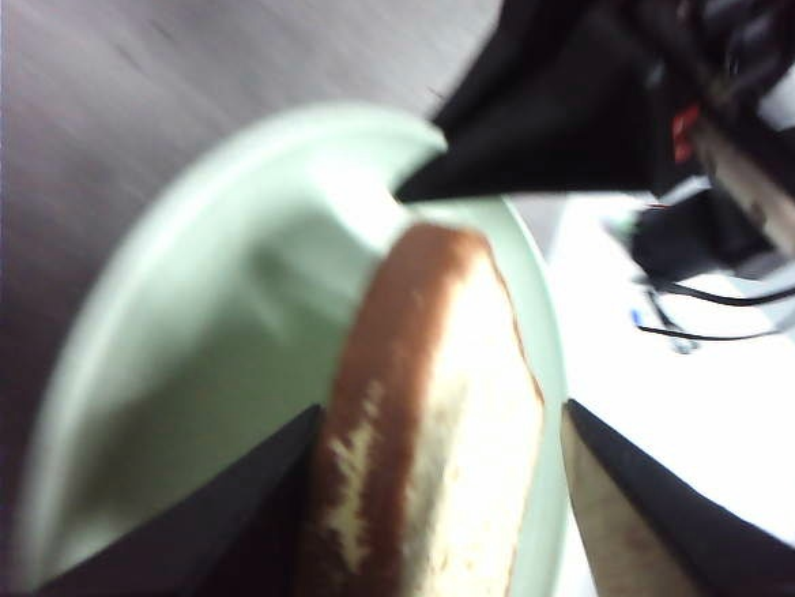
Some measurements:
As far as I can tell, the bread at x=436, y=420 is 9.9 centimetres from the camera.
